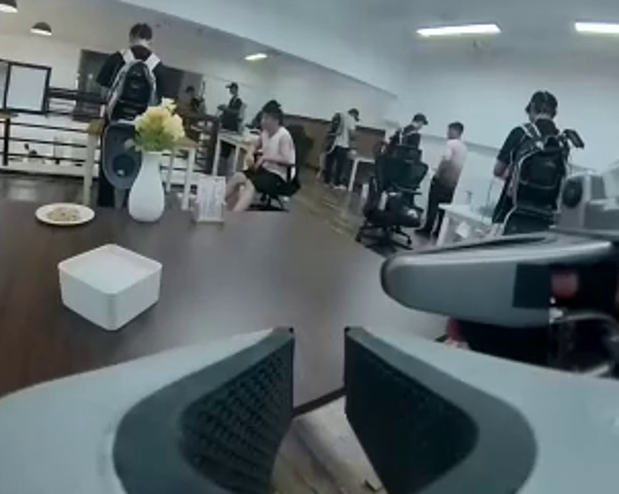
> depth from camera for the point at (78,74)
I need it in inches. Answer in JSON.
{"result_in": 129.2}
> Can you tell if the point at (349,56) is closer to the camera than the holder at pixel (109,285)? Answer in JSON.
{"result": false}
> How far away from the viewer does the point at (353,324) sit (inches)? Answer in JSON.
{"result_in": 23.3}
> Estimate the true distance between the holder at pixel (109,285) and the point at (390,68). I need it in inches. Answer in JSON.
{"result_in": 218.8}
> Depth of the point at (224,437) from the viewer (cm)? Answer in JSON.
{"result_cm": 8.3}
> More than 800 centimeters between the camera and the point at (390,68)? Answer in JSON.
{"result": false}
